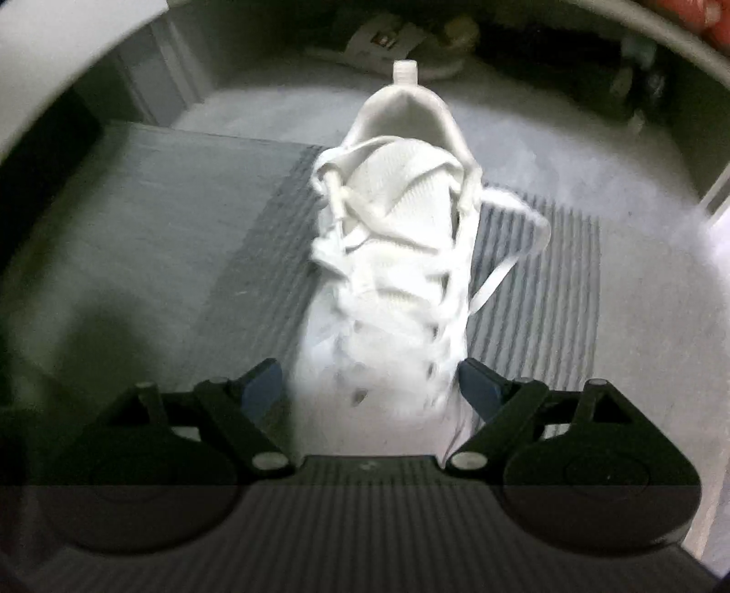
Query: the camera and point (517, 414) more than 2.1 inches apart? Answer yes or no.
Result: yes
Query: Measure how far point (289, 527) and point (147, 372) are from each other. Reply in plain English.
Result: Just about 8.3 inches.
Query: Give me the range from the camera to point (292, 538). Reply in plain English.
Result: It's about 1.6 inches away.
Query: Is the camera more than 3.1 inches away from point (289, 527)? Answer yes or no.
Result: no
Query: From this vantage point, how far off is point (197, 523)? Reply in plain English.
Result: Close to 1.5 inches.
